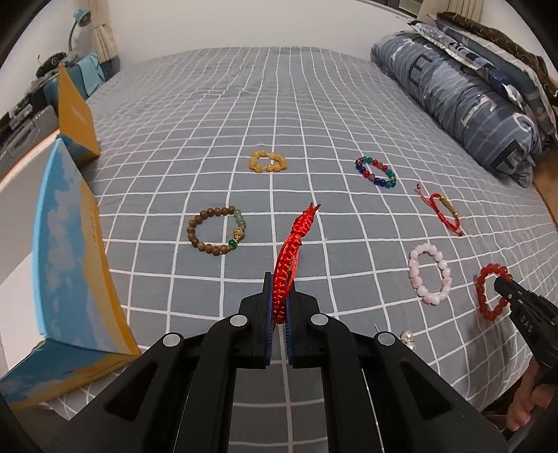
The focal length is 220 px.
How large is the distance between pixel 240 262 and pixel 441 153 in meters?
0.508

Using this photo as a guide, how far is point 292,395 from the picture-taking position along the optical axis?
127 mm

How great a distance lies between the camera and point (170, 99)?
48.1cm

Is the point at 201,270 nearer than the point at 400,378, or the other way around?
the point at 400,378

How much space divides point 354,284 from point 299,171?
0.165 metres

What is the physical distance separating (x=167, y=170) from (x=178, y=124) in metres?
0.169

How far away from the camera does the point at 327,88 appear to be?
1.864 ft

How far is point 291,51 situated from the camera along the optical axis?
2.453 ft

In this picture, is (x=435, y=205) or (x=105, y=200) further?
(x=435, y=205)

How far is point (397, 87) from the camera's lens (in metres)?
0.676

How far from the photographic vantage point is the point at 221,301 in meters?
0.175

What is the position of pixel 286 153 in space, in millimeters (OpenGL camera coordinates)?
(14, 113, -309)

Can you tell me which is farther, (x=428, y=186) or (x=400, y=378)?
(x=428, y=186)

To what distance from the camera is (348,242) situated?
0.216m

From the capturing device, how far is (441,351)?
14.3cm

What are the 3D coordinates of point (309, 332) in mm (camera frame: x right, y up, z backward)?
(12, -38, -73)

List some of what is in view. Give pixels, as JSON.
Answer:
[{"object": "folded blue duvet", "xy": [464, 105]}]

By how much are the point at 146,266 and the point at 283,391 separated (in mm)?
172
